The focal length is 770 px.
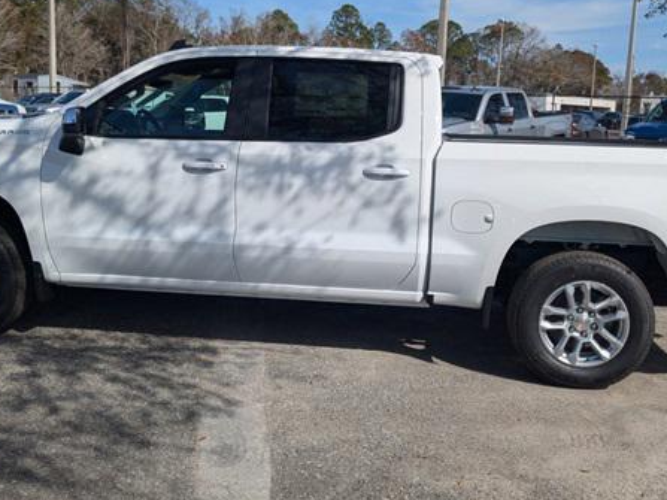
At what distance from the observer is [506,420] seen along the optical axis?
4.29 metres

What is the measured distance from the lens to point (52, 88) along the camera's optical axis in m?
29.1

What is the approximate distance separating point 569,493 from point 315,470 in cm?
114

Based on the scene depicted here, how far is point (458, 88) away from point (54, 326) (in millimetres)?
11439

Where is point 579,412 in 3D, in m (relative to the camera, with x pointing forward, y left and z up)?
(4.43, -1.38, -0.91)

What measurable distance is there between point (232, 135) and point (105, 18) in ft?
264

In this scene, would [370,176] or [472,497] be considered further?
[370,176]

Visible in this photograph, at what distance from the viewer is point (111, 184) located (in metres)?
4.85

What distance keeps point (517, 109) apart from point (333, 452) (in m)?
13.3

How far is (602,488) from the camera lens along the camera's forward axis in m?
3.59

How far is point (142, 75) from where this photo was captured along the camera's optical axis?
4.84 meters

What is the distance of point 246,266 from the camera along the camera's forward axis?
4827 mm

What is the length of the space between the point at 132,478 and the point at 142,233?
183 centimetres

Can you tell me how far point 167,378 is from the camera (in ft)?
15.1

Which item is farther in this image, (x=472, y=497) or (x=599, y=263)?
(x=599, y=263)

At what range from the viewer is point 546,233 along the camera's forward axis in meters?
4.70

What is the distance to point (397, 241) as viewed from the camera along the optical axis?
471cm

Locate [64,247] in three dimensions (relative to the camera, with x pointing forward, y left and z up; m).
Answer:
(4.95, 1.74, 0.02)

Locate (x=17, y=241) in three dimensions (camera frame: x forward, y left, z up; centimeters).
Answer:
(512, 212, 6)

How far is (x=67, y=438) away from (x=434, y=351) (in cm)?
255

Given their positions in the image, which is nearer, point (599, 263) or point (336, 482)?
point (336, 482)
